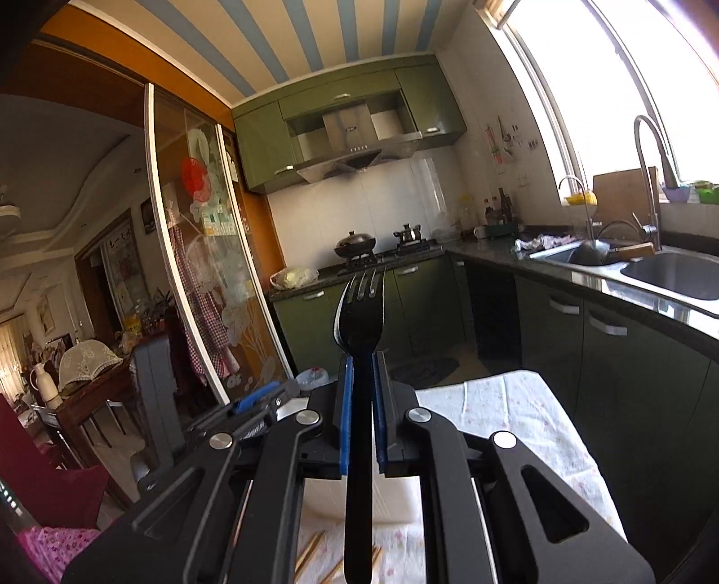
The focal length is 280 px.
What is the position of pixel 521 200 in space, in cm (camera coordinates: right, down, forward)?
(107.1, -63.3, 150.2)

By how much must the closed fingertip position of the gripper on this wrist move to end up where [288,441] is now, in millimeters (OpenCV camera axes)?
(-21, 5, -59)

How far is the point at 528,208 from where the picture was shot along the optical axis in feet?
4.76

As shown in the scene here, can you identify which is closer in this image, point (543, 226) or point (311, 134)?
point (543, 226)

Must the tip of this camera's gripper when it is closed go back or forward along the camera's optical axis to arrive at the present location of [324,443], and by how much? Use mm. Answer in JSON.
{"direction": "back", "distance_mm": 55}

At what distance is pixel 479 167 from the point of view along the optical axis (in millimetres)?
1836

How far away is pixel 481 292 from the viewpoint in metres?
1.32

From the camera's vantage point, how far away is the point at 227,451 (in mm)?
64

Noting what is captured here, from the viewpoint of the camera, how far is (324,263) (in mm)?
2375

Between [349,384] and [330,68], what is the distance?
2382 millimetres

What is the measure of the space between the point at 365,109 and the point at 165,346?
2231mm

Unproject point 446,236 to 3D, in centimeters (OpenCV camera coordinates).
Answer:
(75.4, -50.8, 220.6)

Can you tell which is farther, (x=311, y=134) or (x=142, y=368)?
(x=311, y=134)

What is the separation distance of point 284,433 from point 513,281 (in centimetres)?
105.0

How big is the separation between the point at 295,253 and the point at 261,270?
0.49m

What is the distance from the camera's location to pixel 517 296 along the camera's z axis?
914 millimetres

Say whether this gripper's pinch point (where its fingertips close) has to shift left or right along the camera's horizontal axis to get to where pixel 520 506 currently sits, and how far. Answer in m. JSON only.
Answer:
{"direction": "right", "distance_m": 0.036}

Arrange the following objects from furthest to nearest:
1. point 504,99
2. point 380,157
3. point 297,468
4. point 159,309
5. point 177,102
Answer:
point 159,309, point 380,157, point 504,99, point 177,102, point 297,468

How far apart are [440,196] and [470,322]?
118.0cm

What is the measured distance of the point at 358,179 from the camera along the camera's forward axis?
7.284 feet

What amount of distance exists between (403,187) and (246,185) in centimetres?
131.4

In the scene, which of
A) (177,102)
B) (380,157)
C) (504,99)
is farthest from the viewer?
(380,157)

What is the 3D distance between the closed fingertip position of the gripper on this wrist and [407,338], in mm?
1857

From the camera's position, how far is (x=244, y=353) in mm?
1440

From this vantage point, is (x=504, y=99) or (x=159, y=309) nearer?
(x=504, y=99)

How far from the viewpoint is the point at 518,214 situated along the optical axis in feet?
5.19

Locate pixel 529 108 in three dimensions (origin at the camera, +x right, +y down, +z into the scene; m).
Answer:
(0.942, -1.032, 1.030)
